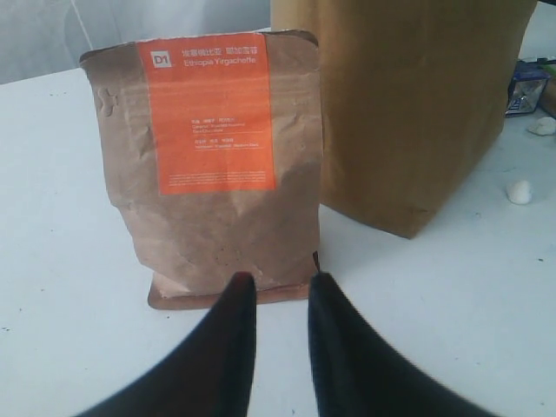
### How far ahead, along the approach direction, is the upright brown pouch seen at (213,166) from the gripper fingers?
128 mm forward.

### Check whether the upright brown pouch seen at (213,166) lies right of the TCP. (yes/no)
No

